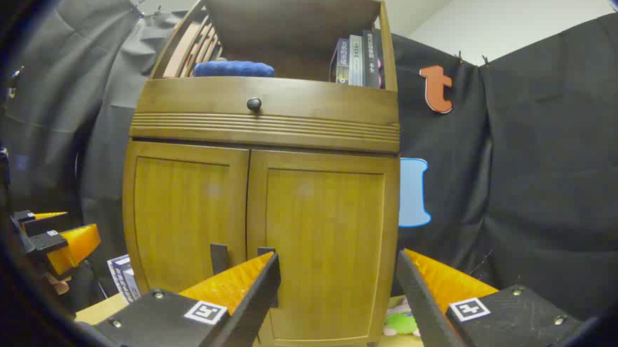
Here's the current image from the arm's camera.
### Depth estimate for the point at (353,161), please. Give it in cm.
41 centimetres.

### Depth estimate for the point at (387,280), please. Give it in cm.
41 centimetres.

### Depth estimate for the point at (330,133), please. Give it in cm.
41 centimetres.

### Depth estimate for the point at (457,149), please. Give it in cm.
88 centimetres.

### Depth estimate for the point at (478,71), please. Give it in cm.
88 centimetres.

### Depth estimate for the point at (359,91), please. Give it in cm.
43 centimetres.

